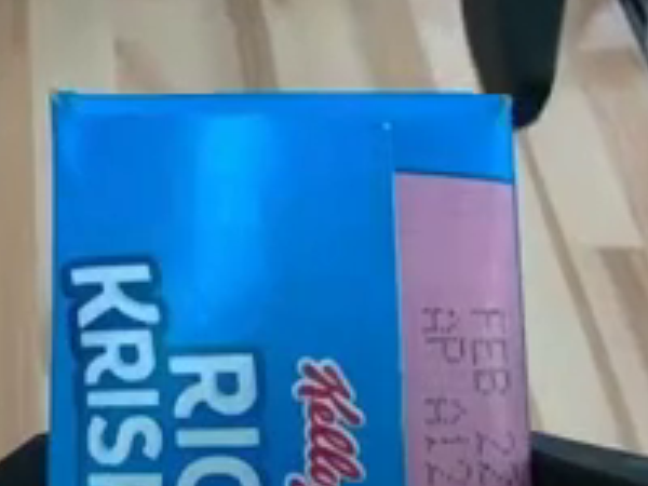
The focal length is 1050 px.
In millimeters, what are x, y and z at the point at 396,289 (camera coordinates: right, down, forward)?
(6, 4, 95)

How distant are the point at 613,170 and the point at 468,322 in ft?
1.758

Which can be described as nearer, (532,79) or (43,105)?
(532,79)

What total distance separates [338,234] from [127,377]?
0.023 metres

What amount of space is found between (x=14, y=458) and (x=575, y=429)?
43.4cm

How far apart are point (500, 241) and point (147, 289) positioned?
32mm

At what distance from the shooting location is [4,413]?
422mm

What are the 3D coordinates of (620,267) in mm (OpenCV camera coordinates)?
(149, 13, 566)

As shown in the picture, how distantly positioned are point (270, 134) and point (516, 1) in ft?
0.145

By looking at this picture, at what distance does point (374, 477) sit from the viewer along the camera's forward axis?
9.0 centimetres

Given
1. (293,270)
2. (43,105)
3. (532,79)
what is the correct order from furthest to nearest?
(43,105) > (532,79) > (293,270)

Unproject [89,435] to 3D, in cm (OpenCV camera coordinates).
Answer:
(-2.0, 1.6, 8.6)

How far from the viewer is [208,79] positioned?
56.9 cm

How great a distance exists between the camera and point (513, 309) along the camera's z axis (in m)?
0.096

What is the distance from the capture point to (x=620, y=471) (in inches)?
3.48

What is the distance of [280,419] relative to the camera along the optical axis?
89 millimetres

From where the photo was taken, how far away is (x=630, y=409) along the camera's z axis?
1.684 feet

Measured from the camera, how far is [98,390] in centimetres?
8.7

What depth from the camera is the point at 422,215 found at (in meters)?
0.097

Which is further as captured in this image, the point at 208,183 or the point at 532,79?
the point at 532,79

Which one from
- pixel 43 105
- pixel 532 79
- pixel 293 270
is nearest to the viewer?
pixel 293 270

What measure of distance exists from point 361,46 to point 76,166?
53.4cm
